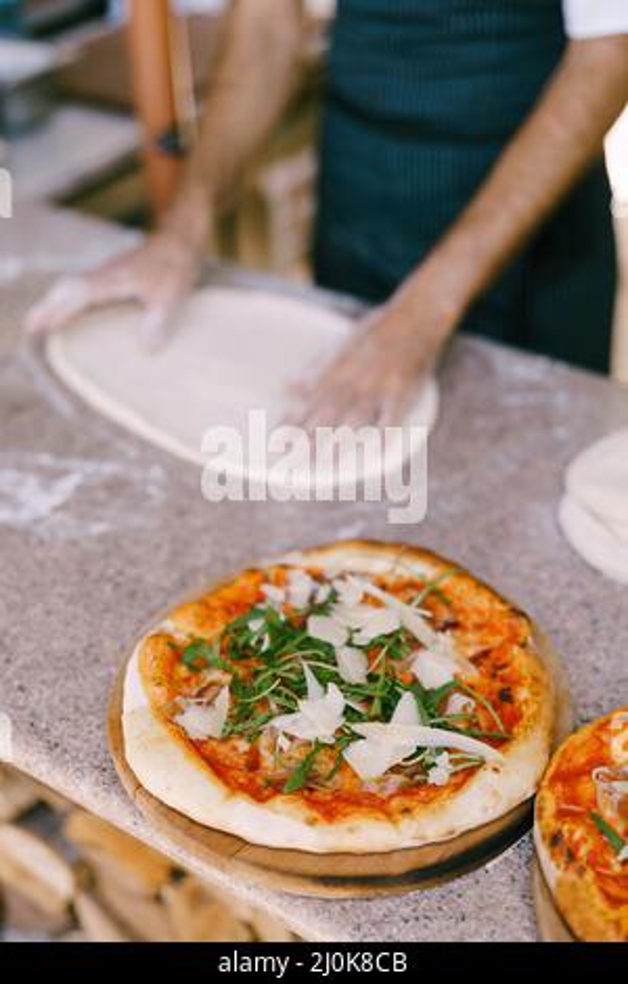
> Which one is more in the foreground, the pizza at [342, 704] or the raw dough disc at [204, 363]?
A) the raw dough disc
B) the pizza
B)
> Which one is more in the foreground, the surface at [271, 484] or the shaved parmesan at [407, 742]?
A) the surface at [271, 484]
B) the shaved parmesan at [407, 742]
B)
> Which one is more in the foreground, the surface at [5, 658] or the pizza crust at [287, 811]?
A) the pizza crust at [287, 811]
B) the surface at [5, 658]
A)
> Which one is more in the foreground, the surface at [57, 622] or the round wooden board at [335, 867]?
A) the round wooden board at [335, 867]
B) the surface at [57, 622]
A)
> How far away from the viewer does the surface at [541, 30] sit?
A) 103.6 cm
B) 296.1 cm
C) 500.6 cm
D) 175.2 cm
D)
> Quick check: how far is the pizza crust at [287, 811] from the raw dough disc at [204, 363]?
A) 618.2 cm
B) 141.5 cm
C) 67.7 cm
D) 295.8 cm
C)
